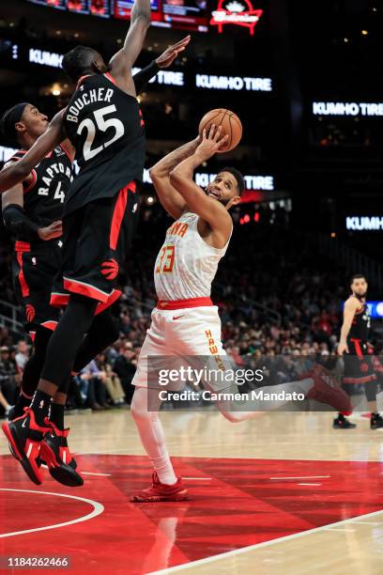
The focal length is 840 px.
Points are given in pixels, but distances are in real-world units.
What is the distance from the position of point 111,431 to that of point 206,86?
903 inches

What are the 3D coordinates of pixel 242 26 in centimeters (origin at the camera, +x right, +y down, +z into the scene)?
(214, -1091, 3522)

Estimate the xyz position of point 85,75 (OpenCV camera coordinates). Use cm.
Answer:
(-59, -118, 467)

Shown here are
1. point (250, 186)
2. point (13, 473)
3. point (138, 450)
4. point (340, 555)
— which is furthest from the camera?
point (250, 186)

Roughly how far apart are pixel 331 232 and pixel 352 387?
2221cm

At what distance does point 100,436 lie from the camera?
1145 centimetres

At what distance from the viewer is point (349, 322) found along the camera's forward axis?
12406 mm

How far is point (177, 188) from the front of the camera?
227 inches

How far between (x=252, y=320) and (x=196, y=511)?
20345 mm

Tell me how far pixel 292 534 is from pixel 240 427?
28.0 ft

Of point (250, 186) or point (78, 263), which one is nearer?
point (78, 263)

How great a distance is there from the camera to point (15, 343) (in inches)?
745

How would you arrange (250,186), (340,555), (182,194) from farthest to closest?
(250,186) → (182,194) → (340,555)

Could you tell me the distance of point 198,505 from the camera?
576cm

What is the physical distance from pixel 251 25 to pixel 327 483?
100 ft

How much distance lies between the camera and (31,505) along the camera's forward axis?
578cm

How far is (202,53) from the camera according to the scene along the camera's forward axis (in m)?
37.1

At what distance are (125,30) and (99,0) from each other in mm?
3184

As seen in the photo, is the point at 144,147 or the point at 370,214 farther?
the point at 370,214

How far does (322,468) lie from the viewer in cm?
786

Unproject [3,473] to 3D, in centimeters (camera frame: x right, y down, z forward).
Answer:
(-168, 167, 753)

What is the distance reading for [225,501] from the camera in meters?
5.96

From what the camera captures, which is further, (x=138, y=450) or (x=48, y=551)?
(x=138, y=450)
